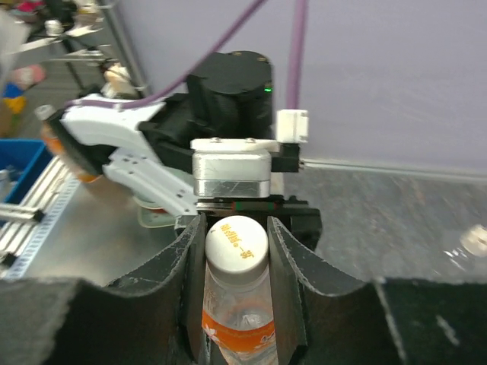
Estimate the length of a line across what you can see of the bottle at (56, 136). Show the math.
True span: about 19.8 cm
Opposite edges: (37, 107), (85, 181)
Span in pixels = sqrt((85 - 37)^2 + (181 - 107)^2) = 88 px
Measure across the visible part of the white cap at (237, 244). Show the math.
True span: about 3.0 cm
Opposite edges: (237, 216), (237, 285)
Span in pixels = 285 - 216 = 69 px
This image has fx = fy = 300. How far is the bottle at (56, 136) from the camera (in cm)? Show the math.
Depth = focal length * true span / span in pixels = 300 * 19.8 / 88 = 67.5 cm
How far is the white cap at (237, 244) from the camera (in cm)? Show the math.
Depth = focal length * true span / span in pixels = 300 * 3.0 / 69 = 13.0 cm
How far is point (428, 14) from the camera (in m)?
0.469
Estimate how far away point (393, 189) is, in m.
0.651
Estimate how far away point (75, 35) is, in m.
0.579
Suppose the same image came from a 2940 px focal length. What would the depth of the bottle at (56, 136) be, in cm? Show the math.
Depth = focal length * true span / span in pixels = 2940 * 19.8 / 88 = 661.5 cm
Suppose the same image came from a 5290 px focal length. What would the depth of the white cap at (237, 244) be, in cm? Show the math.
Depth = focal length * true span / span in pixels = 5290 * 3.0 / 69 = 230.0 cm
